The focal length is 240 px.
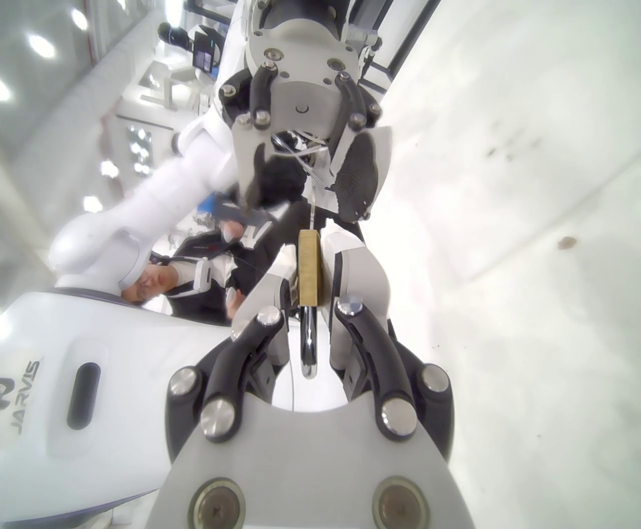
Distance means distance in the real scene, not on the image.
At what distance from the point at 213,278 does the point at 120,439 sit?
983mm

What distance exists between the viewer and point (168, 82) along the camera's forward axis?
388.4cm

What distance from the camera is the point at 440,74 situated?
0.343 meters

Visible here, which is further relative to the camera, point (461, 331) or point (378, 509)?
point (461, 331)

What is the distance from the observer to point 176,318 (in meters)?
0.376

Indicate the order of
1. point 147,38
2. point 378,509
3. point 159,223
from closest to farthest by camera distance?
point 378,509 → point 159,223 → point 147,38

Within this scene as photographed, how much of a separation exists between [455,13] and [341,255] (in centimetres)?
46.5

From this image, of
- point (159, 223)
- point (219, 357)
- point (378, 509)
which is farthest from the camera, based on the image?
point (159, 223)

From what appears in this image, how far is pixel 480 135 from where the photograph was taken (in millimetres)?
281

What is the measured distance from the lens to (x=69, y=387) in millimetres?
241

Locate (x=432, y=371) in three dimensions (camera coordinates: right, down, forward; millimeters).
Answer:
(35, 35, 71)

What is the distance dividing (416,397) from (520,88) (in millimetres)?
339

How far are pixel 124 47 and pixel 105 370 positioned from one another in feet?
19.117

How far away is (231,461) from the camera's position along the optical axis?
5.2cm

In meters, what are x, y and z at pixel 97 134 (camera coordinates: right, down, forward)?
(-3.381, -1.897, 3.494)

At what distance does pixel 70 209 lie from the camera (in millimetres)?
3228

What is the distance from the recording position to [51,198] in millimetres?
3001

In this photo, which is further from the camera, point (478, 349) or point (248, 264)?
point (248, 264)

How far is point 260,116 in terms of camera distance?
0.127m

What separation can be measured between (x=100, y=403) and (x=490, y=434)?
426mm

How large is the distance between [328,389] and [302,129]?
374 millimetres

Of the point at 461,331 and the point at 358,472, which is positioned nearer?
the point at 358,472

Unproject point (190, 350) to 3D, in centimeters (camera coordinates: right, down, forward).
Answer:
(-18.1, 13.5, 34.2)
